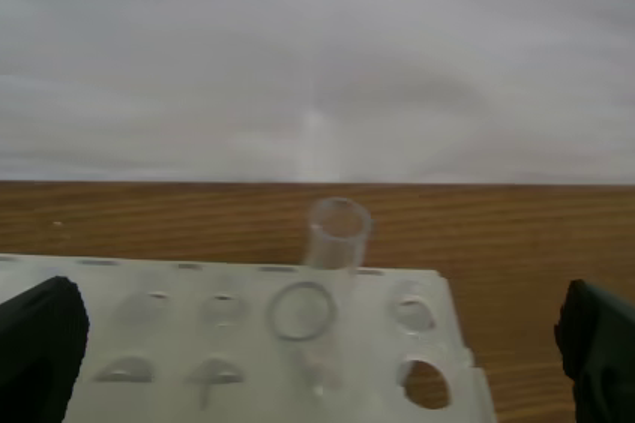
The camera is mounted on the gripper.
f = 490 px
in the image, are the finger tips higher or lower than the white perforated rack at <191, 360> The finger tips are higher in the image.
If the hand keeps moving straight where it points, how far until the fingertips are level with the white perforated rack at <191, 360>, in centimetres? Along the tool axis, the white perforated rack at <191, 360> sits beyond the tool tip by 2.8 centimetres.
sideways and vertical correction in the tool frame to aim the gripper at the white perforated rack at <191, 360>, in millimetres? To center the white perforated rack at <191, 360> on the tool axis, the gripper moves 40 millimetres left and 51 millimetres down.
